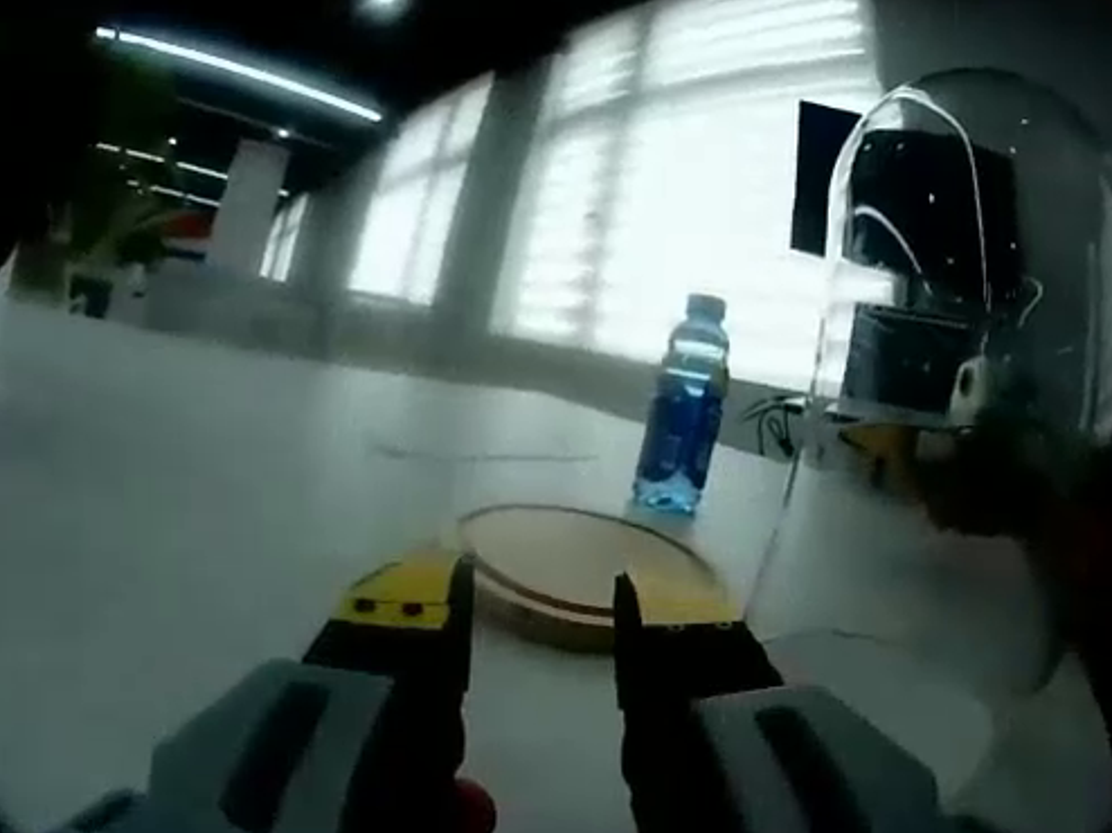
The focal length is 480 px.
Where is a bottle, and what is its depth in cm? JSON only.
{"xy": [683, 413], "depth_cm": 43.6}
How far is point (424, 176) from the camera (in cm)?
339.9
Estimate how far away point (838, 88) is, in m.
1.251
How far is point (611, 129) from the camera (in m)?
2.058
